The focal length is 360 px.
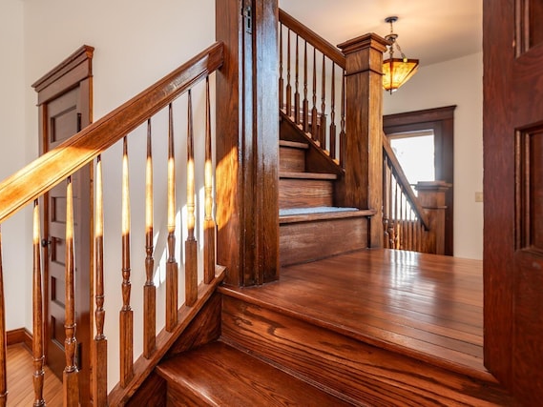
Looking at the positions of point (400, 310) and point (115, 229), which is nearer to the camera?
point (400, 310)

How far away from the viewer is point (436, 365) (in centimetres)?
80

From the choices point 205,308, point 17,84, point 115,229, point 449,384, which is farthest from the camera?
point 17,84

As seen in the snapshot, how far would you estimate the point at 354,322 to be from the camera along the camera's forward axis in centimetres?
99

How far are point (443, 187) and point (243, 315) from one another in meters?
2.25

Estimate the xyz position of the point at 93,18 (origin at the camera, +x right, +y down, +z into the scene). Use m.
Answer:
(-1.22, -1.28, 2.48)

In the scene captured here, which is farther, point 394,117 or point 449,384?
point 394,117

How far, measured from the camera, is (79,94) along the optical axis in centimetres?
254

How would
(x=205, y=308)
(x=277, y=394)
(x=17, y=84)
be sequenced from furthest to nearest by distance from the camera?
(x=17, y=84) > (x=205, y=308) > (x=277, y=394)

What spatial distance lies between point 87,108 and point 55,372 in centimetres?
206

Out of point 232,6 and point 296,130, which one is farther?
point 296,130

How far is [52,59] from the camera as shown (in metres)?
2.92

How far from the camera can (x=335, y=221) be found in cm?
194

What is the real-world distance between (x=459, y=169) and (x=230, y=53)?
3.80 m

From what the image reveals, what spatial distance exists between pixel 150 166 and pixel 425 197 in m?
2.38

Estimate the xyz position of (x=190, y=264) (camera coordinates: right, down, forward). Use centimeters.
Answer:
(-30, 22, 131)

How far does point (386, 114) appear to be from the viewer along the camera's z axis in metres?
4.98

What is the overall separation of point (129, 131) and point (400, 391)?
3.50 ft

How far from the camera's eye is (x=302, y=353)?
3.51 ft

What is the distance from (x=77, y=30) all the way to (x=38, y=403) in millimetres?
2579

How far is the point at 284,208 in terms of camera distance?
6.89 ft

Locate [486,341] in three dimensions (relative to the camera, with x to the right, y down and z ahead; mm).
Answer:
(456, 294, 752)

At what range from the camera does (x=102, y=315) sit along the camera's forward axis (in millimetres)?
1098
